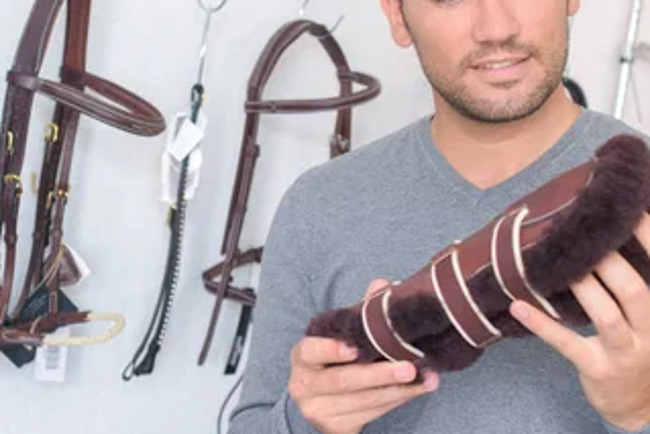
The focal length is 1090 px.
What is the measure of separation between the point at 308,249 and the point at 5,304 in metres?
0.39

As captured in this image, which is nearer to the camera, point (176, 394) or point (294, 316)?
point (294, 316)

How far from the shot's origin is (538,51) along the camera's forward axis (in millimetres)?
978

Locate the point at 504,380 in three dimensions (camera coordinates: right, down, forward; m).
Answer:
(0.16, 0.15, 0.98)

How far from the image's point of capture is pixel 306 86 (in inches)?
68.0

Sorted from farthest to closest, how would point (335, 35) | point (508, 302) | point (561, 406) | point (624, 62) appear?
point (624, 62)
point (335, 35)
point (561, 406)
point (508, 302)

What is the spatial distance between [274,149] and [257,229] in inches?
5.0

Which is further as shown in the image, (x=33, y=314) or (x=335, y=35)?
(x=335, y=35)

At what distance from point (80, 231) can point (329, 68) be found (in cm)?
52

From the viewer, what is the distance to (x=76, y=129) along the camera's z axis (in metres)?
1.32

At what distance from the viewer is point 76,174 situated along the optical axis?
1.43 metres

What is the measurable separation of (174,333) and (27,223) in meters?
0.32

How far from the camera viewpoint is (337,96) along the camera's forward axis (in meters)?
1.65

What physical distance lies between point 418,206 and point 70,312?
1.67ft

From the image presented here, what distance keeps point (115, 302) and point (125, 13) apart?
397mm

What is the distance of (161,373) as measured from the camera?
1.60 m

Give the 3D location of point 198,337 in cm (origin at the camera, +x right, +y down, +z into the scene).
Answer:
(-19, 18, 164)

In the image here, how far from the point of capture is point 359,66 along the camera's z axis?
181 cm

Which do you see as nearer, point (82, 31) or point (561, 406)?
point (561, 406)

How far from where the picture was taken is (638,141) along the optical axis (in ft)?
2.23

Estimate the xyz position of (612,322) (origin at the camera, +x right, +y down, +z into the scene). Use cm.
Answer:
(18, 7, 70)

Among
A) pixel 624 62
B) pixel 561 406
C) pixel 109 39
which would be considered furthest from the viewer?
pixel 624 62

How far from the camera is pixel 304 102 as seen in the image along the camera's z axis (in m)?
1.52
